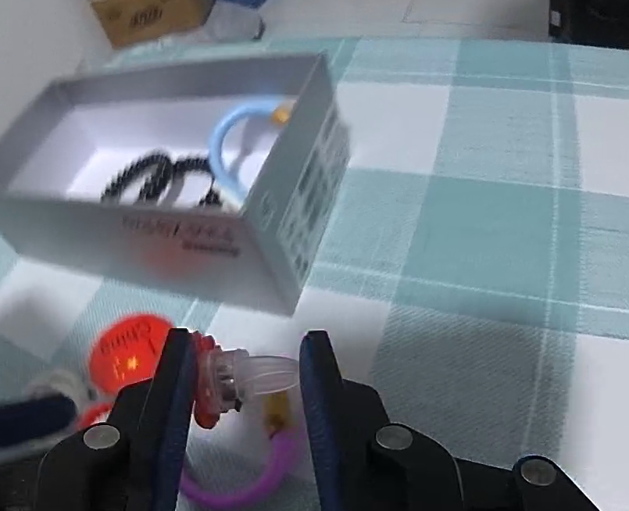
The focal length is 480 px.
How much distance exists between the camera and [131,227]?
0.172 metres

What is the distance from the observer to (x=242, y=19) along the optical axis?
43.50 inches

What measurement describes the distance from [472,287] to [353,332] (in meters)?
0.049

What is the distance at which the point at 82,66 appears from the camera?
3.473 feet

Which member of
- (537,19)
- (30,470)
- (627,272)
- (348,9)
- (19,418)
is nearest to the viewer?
(30,470)

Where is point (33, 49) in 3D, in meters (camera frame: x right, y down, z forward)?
(-0.652, -0.482, 0.918)

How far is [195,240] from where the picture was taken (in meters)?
0.164

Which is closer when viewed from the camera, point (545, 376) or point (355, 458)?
point (355, 458)

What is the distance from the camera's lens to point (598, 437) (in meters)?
0.133

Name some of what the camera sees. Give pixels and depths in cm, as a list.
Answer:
- red charm (237, 376): 13.1 cm

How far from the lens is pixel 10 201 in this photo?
0.620ft

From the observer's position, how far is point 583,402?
14.2 centimetres

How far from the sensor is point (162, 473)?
73 mm

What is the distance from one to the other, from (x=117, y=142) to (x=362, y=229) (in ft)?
0.566

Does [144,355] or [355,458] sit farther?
[144,355]

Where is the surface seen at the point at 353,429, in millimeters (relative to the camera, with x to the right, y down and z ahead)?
(8, 32, 85)

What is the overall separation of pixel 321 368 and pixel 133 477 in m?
0.046
